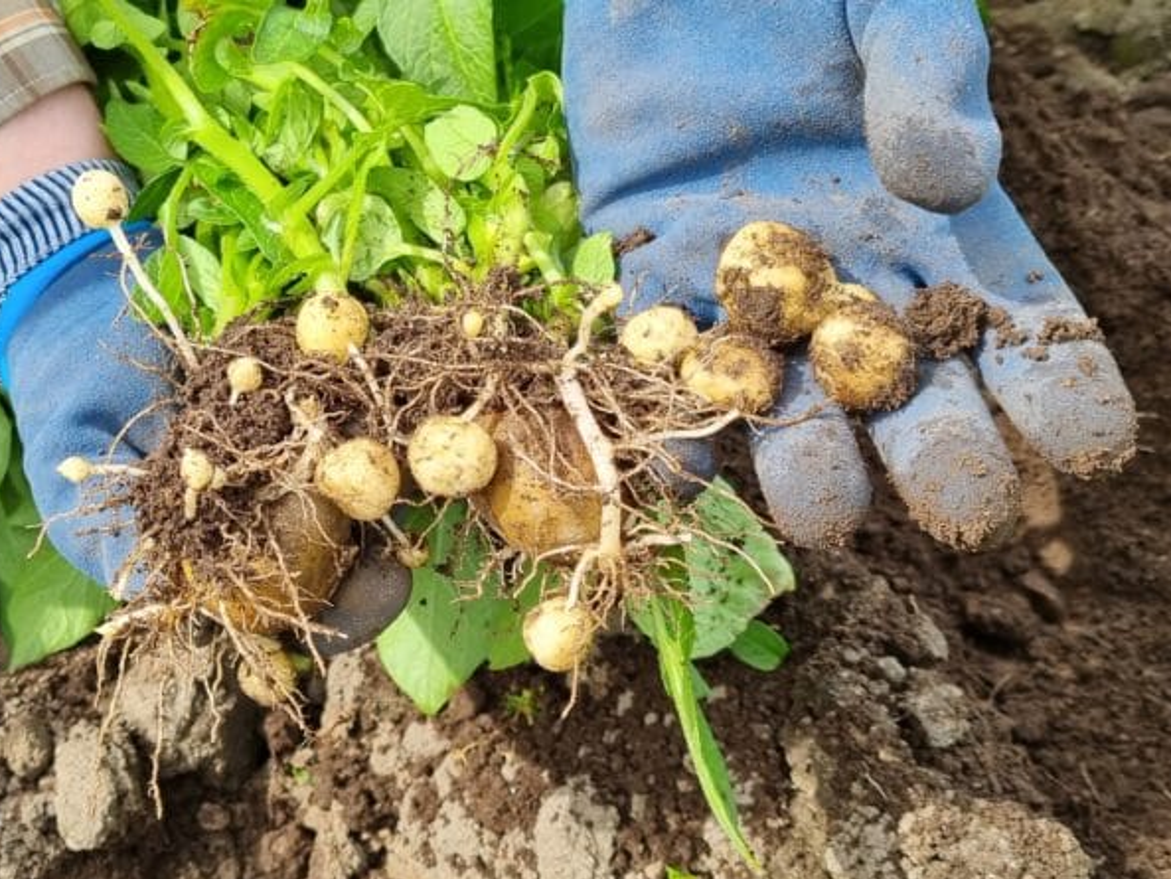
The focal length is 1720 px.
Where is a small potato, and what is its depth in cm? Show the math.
Pixel: (540, 484)
Endpoints: (528, 415), (549, 554)
Apparent size = √((549 - 528)² + (554 - 415)²) = 141 px
Physical size ≈ 4.3 cm
Distance from the camera = focal length × physical size / apparent size = 1720 × 4.3 / 141 = 52.5 cm
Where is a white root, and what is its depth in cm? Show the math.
Pixel: (595, 447)
Endpoints: (579, 597), (595, 299)
Apparent size = √((595 - 579)² + (597 - 299)²) = 298 px
Physical size ≈ 9.1 cm
Distance from the camera = focal length × physical size / apparent size = 1720 × 9.1 / 298 = 52.5 cm
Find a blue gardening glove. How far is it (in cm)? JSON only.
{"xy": [91, 376], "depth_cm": 56.2}
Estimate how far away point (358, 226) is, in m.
0.550
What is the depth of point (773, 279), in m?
0.511
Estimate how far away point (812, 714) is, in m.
0.621
